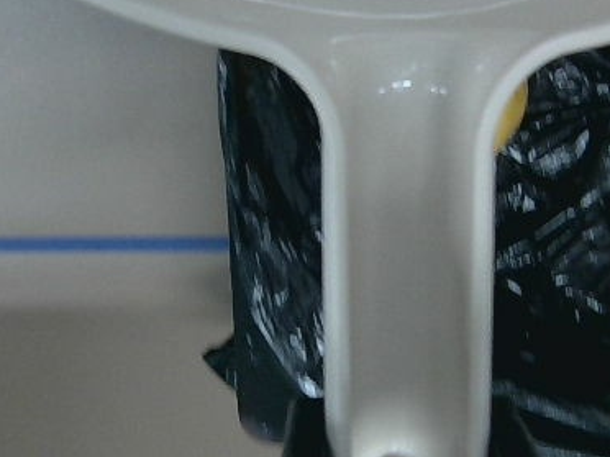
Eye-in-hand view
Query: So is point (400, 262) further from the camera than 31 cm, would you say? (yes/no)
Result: no
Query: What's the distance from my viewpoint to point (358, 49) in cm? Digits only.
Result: 13.8
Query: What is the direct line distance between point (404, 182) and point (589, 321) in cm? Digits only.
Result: 20.8
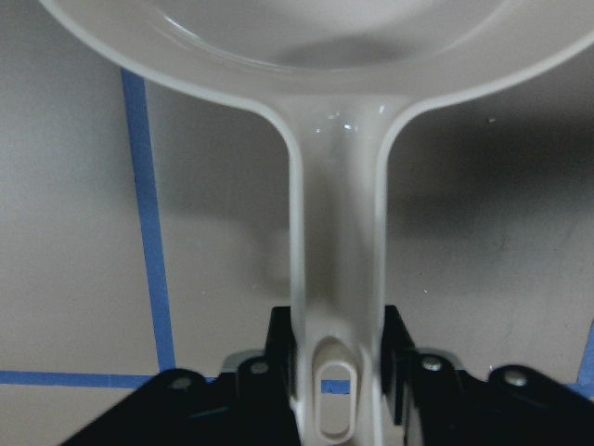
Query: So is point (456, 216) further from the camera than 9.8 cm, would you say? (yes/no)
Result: yes
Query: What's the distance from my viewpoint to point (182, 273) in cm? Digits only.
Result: 22.4
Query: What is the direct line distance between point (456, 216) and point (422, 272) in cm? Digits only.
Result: 3.3
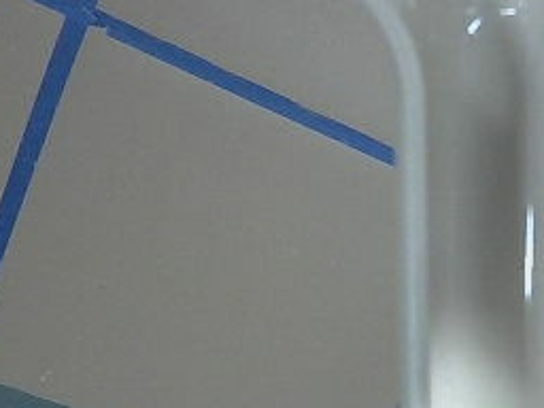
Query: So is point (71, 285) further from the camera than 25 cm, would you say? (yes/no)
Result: yes
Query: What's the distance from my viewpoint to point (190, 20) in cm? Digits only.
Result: 44.0
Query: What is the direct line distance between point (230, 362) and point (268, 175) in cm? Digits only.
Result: 12.8
